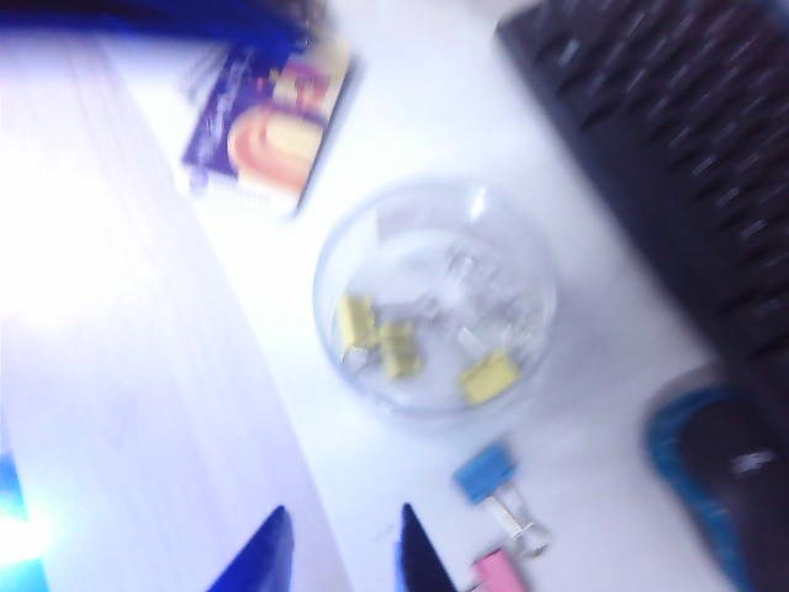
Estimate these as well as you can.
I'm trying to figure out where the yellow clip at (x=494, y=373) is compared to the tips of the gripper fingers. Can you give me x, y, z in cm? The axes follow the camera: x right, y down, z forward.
(5.5, 0.1, 17.9)
